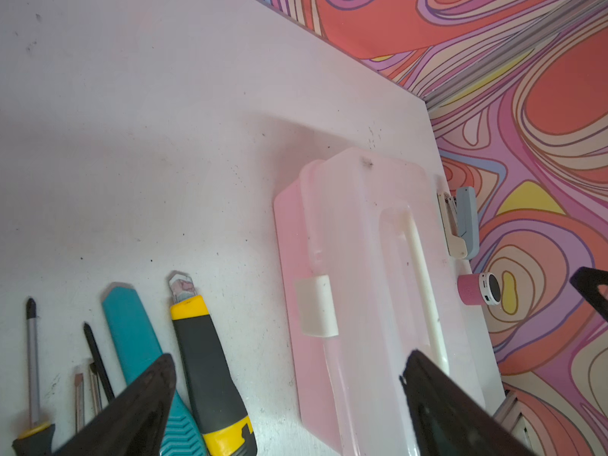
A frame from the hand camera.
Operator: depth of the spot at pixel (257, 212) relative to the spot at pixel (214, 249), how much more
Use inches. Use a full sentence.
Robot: Seen from the camera, the spot at pixel (257, 212) lies further off than the spot at pixel (214, 249) by about 1.6 in.
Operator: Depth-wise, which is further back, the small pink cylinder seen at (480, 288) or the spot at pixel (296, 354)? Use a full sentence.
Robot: Depth comparison of the small pink cylinder seen at (480, 288) and the spot at pixel (296, 354): the farther is the small pink cylinder seen at (480, 288).
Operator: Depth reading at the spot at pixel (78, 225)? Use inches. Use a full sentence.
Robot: The picture puts the spot at pixel (78, 225) at a depth of 7.5 in.
